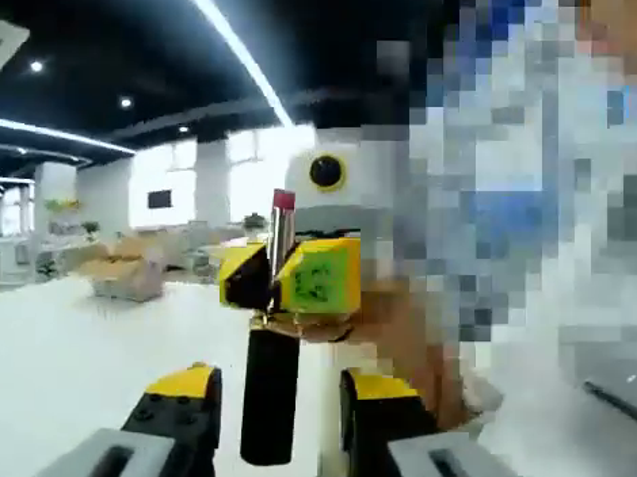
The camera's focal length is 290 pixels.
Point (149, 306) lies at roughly 2.3 feet from the camera.
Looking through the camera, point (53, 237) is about 10.9 feet away.
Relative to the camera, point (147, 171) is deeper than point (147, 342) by 16.8 feet.
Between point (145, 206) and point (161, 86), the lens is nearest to point (161, 86).
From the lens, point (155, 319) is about 2.0 feet away.
